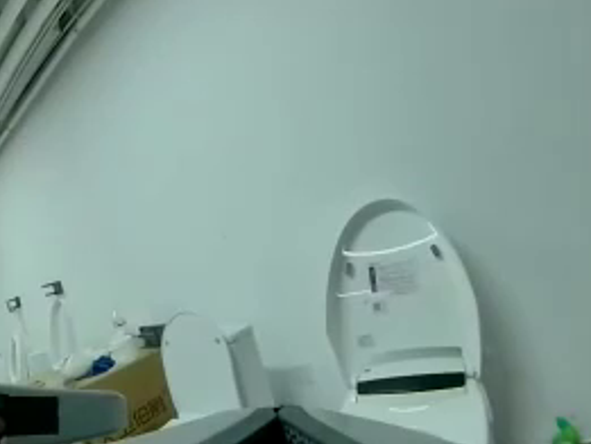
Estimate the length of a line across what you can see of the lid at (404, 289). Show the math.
True size ≈ 40.8 cm
Edges: (330, 296), (469, 284)
Apparent size = √((469 - 330)² + (296 - 284)²) = 140 px
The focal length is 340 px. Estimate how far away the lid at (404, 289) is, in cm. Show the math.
Depth = focal length × true size / apparent size = 340 × 40.8 / 140 = 99.1 cm
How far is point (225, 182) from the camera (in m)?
1.355
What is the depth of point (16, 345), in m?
2.163
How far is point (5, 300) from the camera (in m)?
3.012
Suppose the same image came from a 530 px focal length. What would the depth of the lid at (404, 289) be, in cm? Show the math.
Depth = focal length × true size / apparent size = 530 × 40.8 / 140 = 154.5 cm
